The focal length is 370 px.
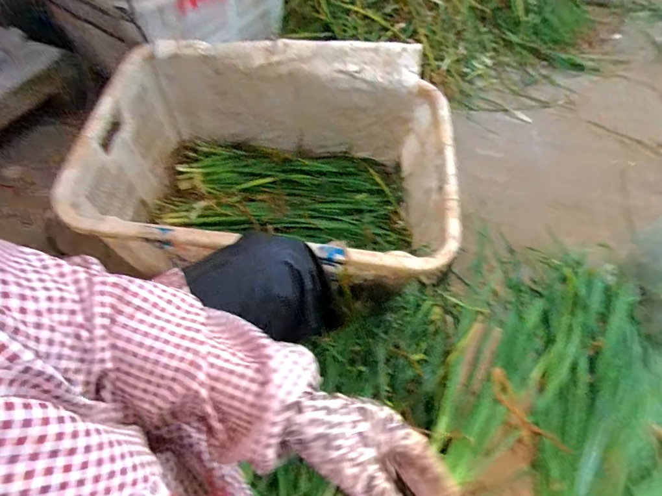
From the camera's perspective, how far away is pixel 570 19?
61.61 inches

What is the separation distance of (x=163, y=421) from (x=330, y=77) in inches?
28.14

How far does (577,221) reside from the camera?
3.680ft

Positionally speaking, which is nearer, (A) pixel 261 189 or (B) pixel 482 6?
(A) pixel 261 189

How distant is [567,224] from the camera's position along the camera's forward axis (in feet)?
3.66

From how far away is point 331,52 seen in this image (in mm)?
785

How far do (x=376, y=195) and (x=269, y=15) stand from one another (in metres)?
0.78

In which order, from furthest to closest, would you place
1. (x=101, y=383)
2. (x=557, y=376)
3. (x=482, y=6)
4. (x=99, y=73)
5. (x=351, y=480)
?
(x=482, y=6), (x=99, y=73), (x=557, y=376), (x=101, y=383), (x=351, y=480)

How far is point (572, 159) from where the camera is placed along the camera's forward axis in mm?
1259

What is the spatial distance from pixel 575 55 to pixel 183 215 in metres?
1.64

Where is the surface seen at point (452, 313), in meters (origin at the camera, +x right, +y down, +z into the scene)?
(0.302, 0.164, 0.915)

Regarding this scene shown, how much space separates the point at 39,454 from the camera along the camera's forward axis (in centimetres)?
19.0

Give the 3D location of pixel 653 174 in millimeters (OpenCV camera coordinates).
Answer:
(1076, -243, 1228)

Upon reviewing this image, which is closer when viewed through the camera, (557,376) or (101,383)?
(101,383)

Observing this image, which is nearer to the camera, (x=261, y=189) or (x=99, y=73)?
(x=261, y=189)

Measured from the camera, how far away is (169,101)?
34.09 inches

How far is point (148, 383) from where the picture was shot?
294 mm

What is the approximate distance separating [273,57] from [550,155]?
0.99 m

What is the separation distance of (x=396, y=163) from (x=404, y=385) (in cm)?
58.1

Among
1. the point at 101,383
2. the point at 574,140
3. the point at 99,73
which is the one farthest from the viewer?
the point at 574,140

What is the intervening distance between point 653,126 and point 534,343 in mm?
1349

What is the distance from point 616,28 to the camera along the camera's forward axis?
1608 millimetres

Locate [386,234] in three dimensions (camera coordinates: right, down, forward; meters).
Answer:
(0.124, -0.030, 0.826)
